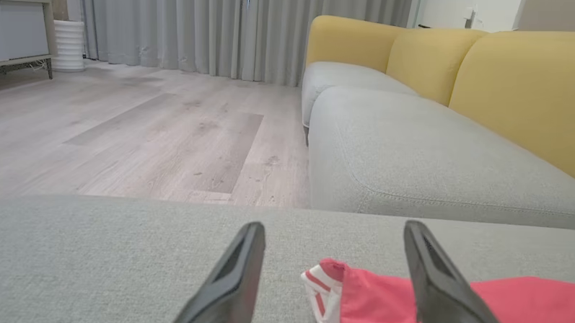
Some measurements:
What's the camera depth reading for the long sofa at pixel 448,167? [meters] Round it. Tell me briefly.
The camera is 0.6 m from the long sofa at pixel 448,167.
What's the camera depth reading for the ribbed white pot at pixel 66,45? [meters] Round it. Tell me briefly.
The camera is 2.8 m from the ribbed white pot at pixel 66,45.
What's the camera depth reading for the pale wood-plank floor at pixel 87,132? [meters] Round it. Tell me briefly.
The camera is 1.7 m from the pale wood-plank floor at pixel 87,132.
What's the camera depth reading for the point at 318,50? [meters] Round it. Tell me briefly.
The camera is 2.7 m from the point at 318,50.
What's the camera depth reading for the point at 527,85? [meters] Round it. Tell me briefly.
The camera is 1.0 m from the point at 527,85.
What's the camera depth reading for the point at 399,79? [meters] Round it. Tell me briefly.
The camera is 2.3 m from the point at 399,79.
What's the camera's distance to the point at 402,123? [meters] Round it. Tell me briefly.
Maybe 0.9 m.
